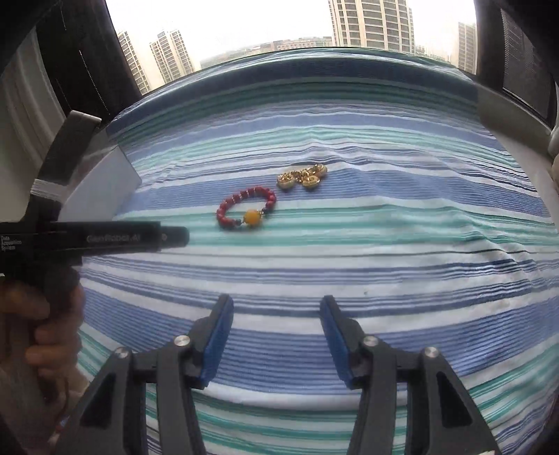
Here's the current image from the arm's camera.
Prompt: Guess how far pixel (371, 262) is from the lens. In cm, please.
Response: Approximately 16.4 cm

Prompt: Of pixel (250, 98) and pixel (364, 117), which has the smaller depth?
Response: Pixel (364, 117)

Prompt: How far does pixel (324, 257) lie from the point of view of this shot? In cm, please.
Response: Approximately 17.7 cm

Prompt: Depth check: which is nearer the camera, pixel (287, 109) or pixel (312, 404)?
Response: Pixel (312, 404)

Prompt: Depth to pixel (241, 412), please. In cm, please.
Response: Approximately 10.5 cm

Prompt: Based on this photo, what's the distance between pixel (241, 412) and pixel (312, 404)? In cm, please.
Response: Approximately 5.0 cm

